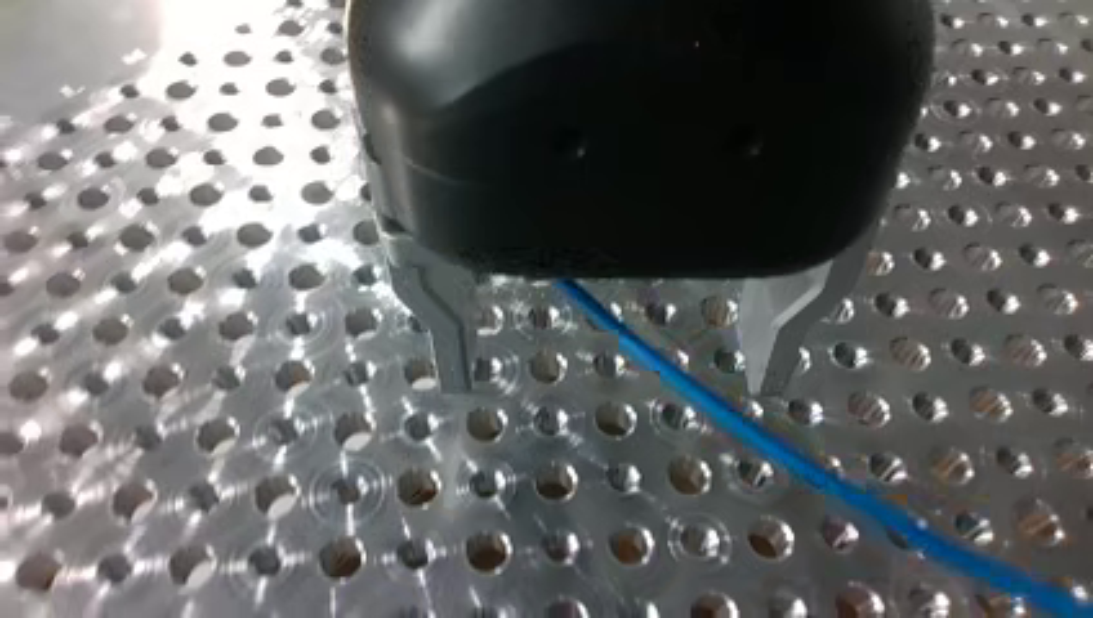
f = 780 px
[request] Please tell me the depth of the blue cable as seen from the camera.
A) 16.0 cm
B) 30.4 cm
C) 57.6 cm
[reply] A)
